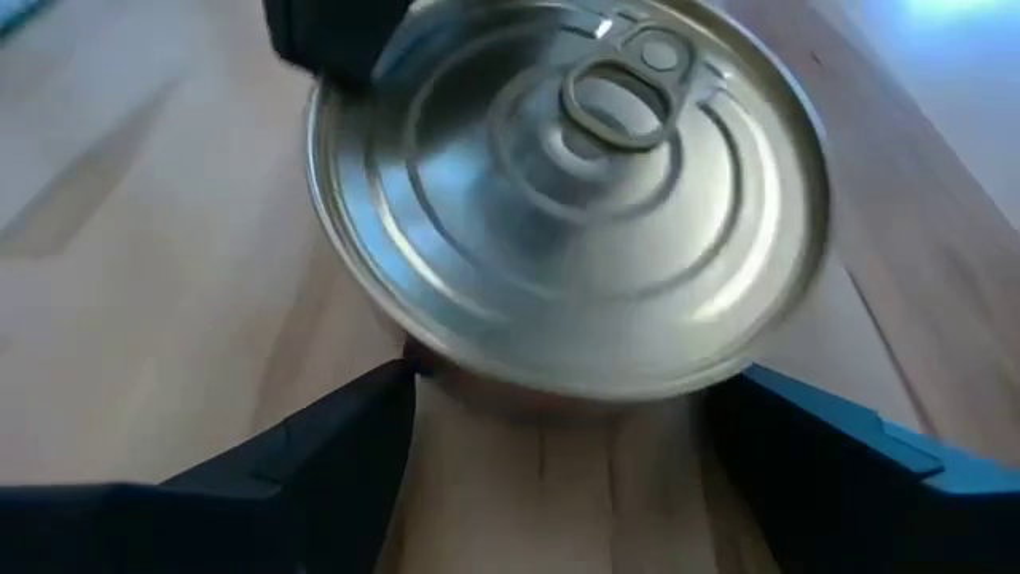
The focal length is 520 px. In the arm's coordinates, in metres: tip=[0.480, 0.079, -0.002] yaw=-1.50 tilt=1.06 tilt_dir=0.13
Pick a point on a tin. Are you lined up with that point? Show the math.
Tin: at (576, 190)
Going straight down, the gripper lands at: (571, 377)
Error right in the picture ≈ 0.004 m
Error up in the picture ≈ 0.009 m
Picture right, in the arm's axes = (cos(yaw), sin(yaw)) = (cos(-1.50), sin(-1.50)) = (0.071, -0.997)
Picture up, in the arm's axes = (-sin(yaw), cos(yaw)) = (0.997, 0.071)
Move = error right × picture right + error up × picture up = 0.004 × (0.071, -0.997) + 0.009 × (0.997, 0.071) = (0.009, -0.003) m
New position = tip + move = (0.480, 0.079) + (0.009, -0.003) = (0.489, 0.076) m
Length of the move = √(0.009² + (-0.003)²) = 0.009 m
Lined up (within 0.02 m)? 0.009 < 0.02, so yes
